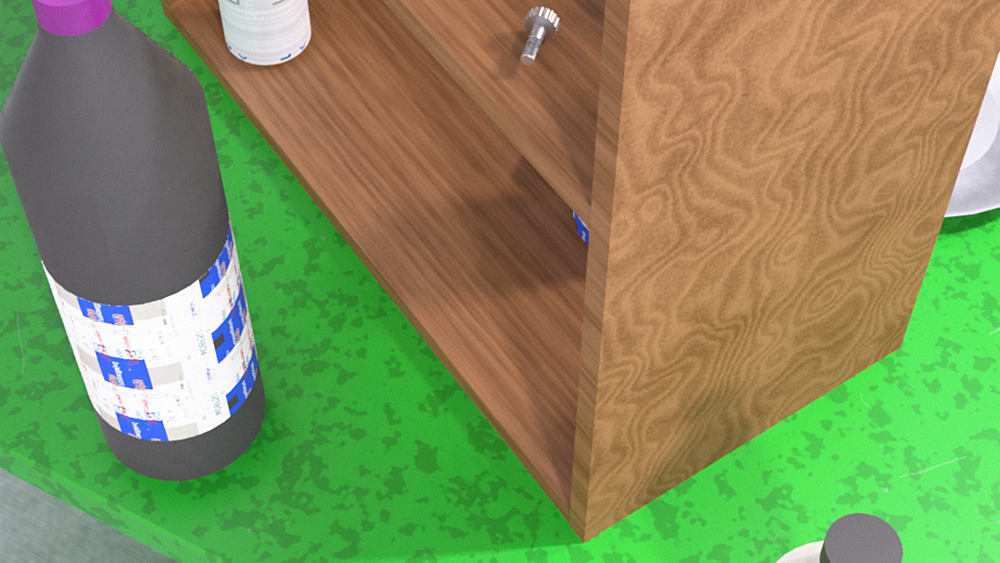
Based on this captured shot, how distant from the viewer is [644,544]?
860 millimetres

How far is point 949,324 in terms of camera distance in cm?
94.3

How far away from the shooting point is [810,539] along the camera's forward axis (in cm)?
86.2

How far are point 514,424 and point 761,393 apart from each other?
0.425 ft

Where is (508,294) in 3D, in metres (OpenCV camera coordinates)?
(0.005, 0.007, 0.939)

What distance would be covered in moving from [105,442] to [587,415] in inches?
10.99

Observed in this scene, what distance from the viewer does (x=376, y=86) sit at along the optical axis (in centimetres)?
103.3

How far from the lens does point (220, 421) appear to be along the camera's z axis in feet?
2.804

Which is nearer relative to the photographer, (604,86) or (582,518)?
(604,86)

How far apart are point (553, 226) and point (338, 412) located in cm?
16.7

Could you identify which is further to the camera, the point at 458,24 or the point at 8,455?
the point at 8,455

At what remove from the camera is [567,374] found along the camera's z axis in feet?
2.974

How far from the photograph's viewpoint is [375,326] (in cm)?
94.2

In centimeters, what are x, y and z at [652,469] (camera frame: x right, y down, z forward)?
(7.6, 9.4, 84.7)

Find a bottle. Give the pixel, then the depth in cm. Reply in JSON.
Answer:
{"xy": [135, 239], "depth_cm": 72.3}

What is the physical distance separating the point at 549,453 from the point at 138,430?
0.209m

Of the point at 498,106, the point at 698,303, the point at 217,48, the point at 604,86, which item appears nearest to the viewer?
the point at 604,86

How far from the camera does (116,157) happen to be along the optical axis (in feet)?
2.268
